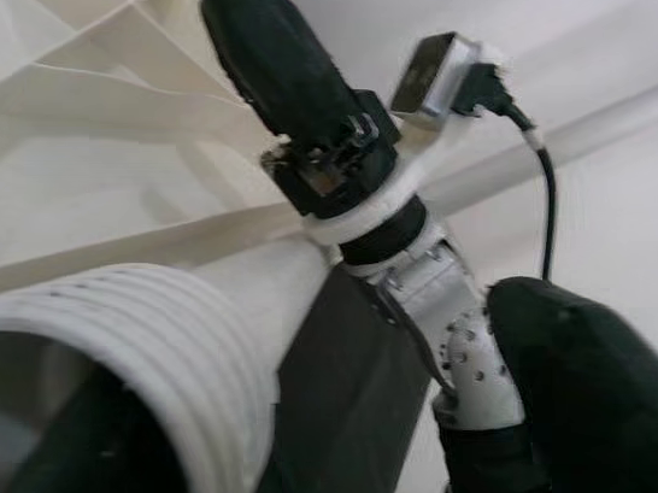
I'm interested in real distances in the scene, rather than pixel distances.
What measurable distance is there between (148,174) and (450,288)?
6.01 inches

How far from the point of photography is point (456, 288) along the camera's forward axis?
24.8 cm

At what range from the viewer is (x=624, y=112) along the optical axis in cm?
60.2

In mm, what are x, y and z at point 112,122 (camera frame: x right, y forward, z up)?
(-92, 210, 53)

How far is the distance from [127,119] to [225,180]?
0.235ft

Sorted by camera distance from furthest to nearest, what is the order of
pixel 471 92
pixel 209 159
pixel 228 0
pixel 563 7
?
pixel 563 7 → pixel 209 159 → pixel 471 92 → pixel 228 0

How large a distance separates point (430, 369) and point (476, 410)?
3.1 cm

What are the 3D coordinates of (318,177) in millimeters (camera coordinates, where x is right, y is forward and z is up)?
(-4, 197, 27)

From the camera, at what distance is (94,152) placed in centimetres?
19.6

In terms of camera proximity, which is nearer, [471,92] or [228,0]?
[228,0]

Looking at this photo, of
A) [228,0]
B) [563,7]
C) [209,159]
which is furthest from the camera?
[563,7]

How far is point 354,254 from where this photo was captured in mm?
237

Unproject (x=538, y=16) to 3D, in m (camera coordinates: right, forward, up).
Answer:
(0.254, 0.605, 0.279)

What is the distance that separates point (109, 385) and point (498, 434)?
23.9 centimetres

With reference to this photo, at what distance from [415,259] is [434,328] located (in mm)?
40

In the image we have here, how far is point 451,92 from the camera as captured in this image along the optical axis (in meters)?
0.212

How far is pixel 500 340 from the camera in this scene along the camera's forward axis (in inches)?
3.77

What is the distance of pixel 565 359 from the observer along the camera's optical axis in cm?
7.2

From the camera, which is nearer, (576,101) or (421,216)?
(421,216)

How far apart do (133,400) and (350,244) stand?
174mm

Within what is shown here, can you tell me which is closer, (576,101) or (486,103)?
(486,103)

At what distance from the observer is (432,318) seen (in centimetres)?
25.1

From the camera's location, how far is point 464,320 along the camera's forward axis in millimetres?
254
